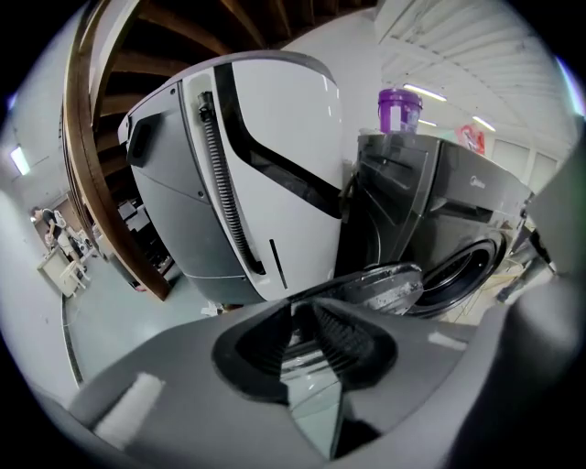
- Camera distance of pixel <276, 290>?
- 497 millimetres
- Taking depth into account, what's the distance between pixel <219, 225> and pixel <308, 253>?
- 268 millimetres
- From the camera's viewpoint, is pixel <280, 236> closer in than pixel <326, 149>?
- No
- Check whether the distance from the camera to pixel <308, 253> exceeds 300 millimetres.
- Yes
